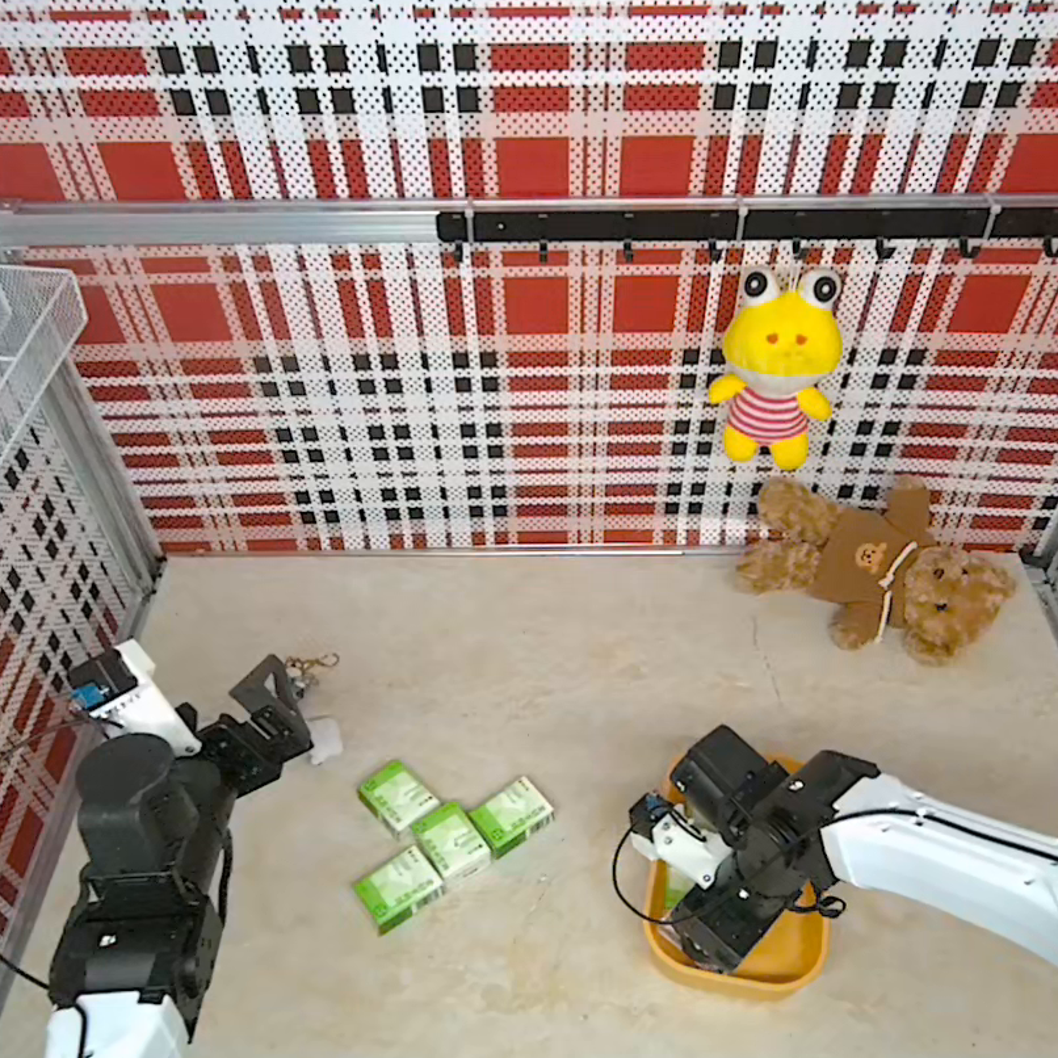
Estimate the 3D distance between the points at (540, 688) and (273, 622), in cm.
34.2
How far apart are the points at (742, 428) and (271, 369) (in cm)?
52.5
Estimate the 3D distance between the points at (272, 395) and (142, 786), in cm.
66.3
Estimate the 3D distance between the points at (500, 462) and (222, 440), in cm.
33.4
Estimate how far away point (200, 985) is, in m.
0.58
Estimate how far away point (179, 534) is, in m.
1.26
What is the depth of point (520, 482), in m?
1.22
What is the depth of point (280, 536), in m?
1.26
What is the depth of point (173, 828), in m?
0.59
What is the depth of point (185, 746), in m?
0.68
